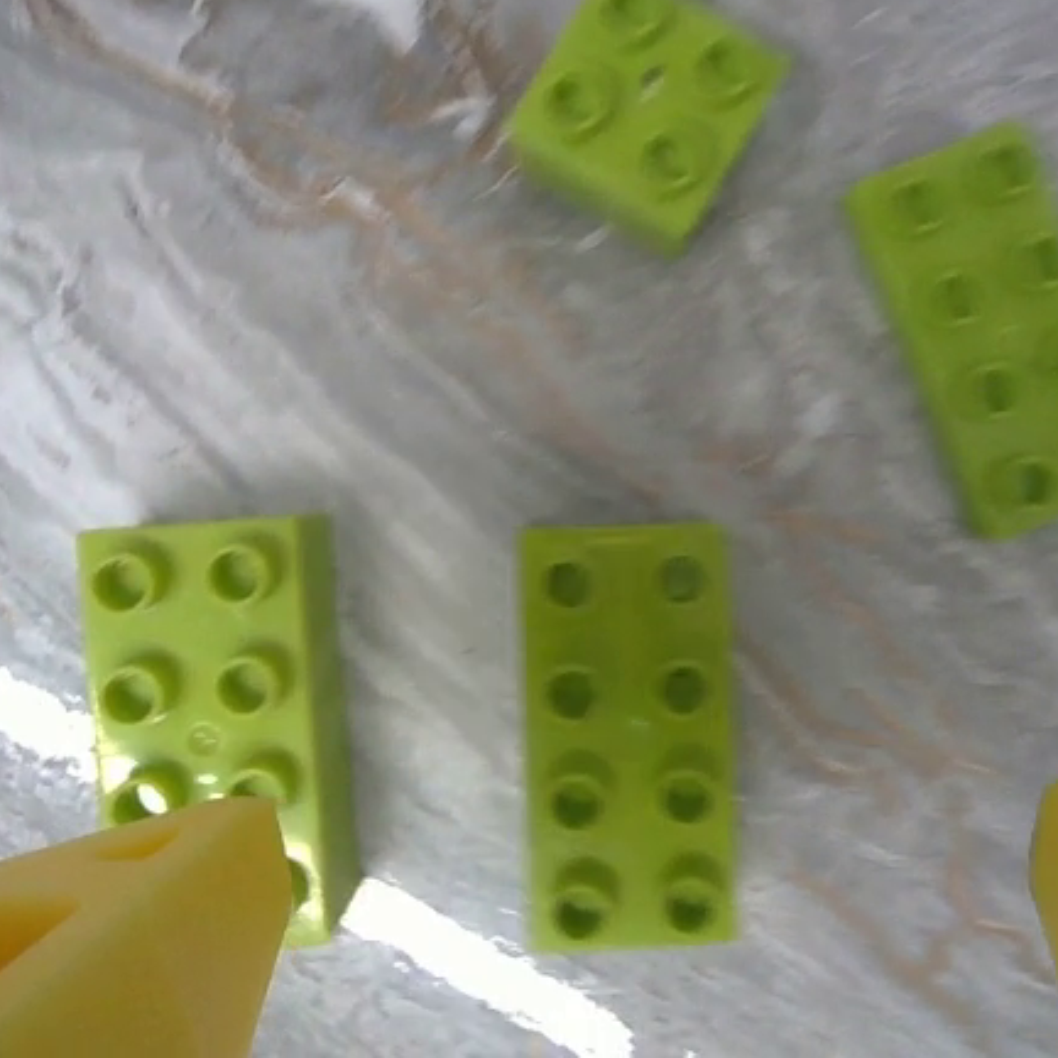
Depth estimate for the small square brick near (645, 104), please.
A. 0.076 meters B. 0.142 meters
B
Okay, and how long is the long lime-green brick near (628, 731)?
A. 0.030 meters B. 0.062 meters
B
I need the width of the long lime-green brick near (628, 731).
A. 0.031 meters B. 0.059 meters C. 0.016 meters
A
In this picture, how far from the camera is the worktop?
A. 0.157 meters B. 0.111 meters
A
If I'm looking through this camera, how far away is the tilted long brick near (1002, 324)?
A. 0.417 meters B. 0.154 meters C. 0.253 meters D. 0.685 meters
B
